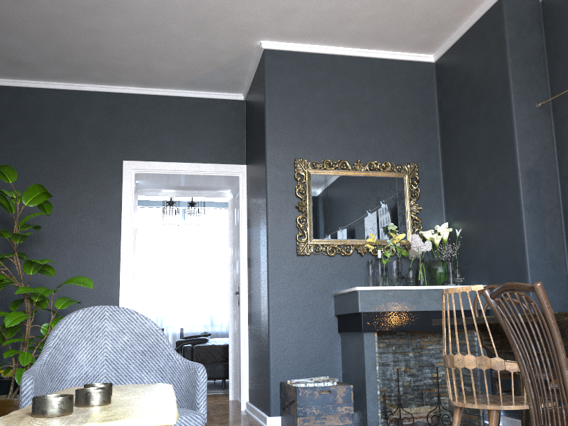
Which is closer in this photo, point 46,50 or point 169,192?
point 46,50

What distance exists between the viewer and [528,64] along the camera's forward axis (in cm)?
417

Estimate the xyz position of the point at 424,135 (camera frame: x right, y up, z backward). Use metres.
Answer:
(1.19, 0.65, -5.14)

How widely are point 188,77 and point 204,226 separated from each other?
194 inches

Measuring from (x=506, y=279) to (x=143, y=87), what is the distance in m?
3.73

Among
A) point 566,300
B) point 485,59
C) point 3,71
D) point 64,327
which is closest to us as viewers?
point 64,327

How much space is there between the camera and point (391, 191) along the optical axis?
16.3 ft

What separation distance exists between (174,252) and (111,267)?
462 centimetres

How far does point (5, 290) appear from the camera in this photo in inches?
210

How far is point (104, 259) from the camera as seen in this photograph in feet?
18.2

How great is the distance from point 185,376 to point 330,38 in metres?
3.36

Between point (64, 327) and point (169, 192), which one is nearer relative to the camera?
point (64, 327)

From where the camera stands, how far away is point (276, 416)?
14.7 ft

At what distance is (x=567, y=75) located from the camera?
3.98 metres

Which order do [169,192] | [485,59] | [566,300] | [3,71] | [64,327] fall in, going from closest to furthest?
[64,327], [566,300], [485,59], [3,71], [169,192]

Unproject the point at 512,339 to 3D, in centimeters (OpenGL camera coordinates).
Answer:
(76, -42, -202)

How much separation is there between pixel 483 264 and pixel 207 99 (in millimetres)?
3095

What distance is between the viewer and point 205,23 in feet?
15.4

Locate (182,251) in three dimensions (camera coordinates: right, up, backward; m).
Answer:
(-1.74, -0.67, -10.65)

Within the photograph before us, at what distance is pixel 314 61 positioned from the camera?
5.07 m

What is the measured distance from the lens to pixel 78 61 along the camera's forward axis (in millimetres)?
5316

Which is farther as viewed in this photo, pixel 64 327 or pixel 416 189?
pixel 416 189

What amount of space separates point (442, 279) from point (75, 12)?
3341mm
